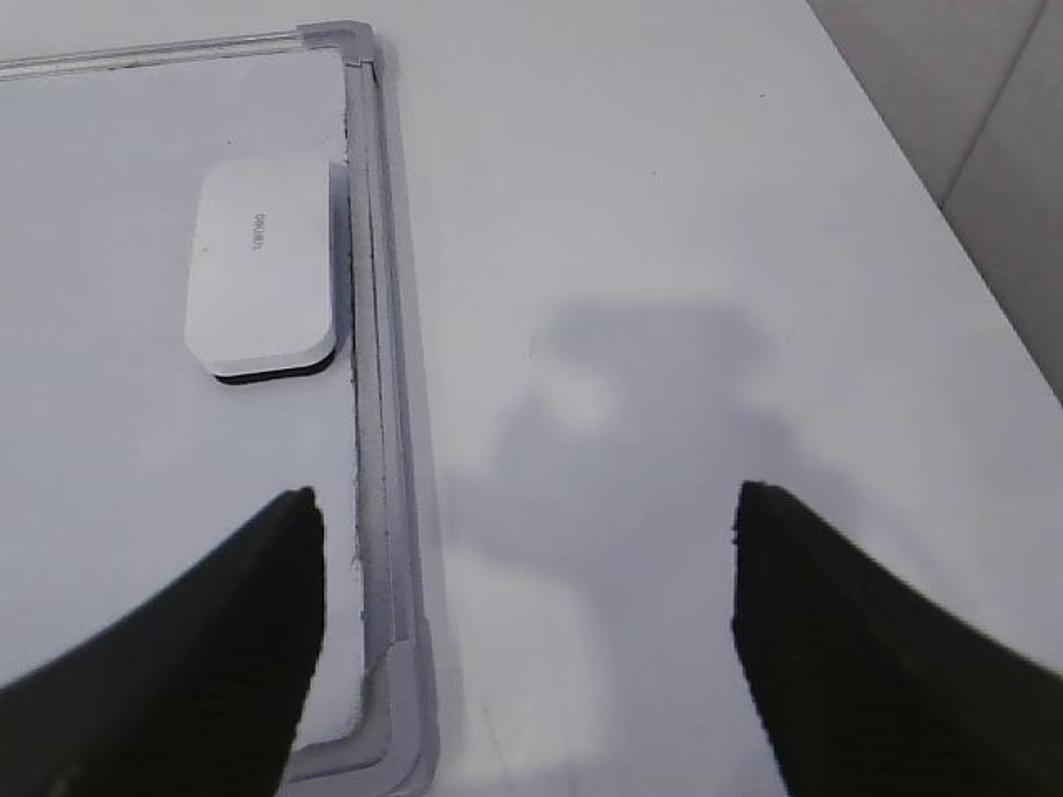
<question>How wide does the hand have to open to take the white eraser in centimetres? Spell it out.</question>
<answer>six centimetres</answer>
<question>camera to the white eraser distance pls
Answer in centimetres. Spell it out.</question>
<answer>thirty-six centimetres</answer>
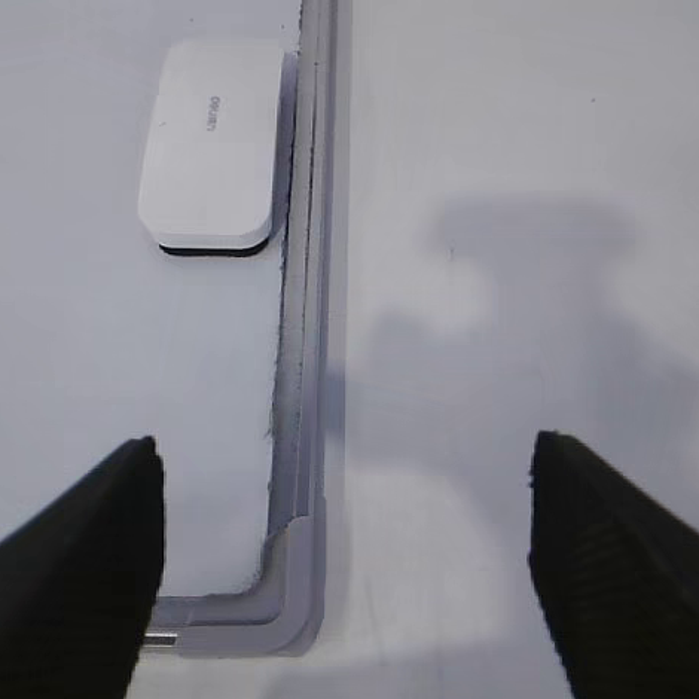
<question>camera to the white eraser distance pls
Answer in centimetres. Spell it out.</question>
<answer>thirty-four centimetres</answer>
